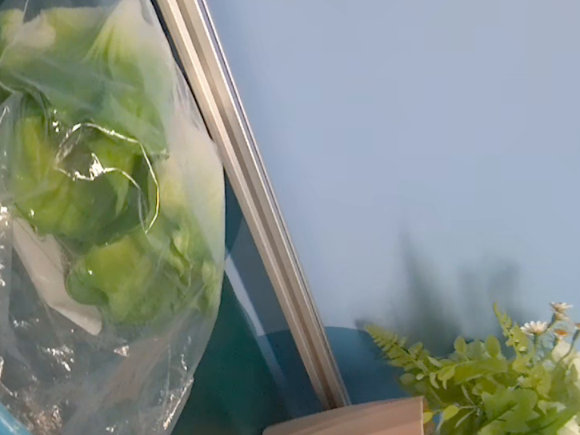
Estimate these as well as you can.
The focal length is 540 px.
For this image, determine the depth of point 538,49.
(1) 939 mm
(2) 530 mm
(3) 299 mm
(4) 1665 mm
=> 2
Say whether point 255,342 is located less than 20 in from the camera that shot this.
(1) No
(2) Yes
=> 1
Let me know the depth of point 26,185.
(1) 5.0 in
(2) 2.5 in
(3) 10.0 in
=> 3
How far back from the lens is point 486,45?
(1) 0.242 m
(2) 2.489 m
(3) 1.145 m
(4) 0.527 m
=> 4
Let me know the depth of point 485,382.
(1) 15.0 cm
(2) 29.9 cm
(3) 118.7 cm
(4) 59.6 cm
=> 4
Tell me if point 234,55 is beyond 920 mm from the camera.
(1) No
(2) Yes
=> 1
